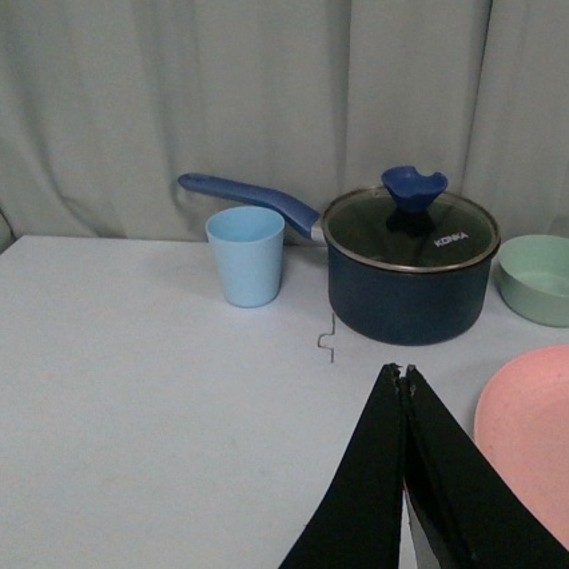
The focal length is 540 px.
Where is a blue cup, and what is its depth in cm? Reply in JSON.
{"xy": [243, 287], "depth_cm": 53.3}
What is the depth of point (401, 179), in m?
0.50
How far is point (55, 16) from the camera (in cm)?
50.2
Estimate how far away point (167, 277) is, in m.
0.59
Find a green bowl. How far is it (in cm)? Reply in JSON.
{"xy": [556, 281], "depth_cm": 59.7}
